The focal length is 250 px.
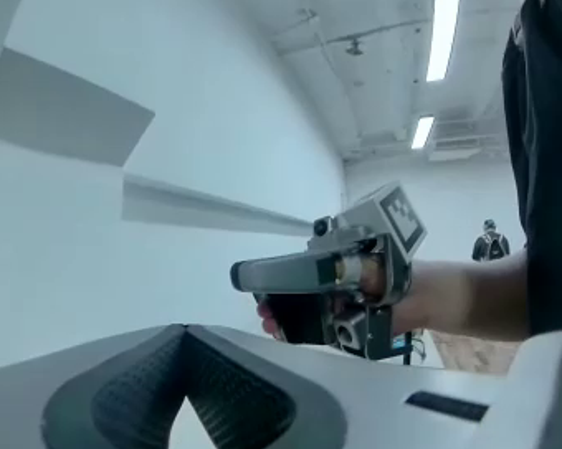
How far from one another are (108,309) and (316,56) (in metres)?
2.588

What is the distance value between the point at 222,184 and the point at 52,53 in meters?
0.855

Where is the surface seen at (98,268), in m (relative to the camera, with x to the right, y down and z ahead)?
(-0.443, 0.121, 0.507)

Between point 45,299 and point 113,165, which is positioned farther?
point 113,165

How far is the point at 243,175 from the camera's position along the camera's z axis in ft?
4.248

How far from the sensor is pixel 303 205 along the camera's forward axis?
2281 millimetres

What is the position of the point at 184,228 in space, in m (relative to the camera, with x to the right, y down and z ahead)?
(-0.423, 0.022, 1.062)

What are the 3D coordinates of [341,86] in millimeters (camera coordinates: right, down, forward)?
(760, -1510, 2741)

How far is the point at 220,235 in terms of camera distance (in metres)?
1.336

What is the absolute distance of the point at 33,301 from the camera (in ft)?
1.151

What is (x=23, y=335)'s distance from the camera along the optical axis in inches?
12.75

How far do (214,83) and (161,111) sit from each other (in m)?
0.454

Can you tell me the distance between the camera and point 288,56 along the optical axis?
2157 mm

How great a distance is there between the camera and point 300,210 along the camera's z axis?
2195 mm

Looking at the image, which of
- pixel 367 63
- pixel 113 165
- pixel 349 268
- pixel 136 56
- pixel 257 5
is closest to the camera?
pixel 349 268

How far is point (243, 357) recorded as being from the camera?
86mm

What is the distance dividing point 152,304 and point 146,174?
0.534 m

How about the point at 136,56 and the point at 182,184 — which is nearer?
the point at 136,56

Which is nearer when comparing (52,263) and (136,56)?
(52,263)

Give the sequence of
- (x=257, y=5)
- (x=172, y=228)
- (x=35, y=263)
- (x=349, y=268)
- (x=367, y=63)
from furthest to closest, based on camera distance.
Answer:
(x=367, y=63)
(x=257, y=5)
(x=172, y=228)
(x=35, y=263)
(x=349, y=268)

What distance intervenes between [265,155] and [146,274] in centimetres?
105.7

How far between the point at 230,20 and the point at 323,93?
1769 millimetres

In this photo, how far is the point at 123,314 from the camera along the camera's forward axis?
29.24 inches
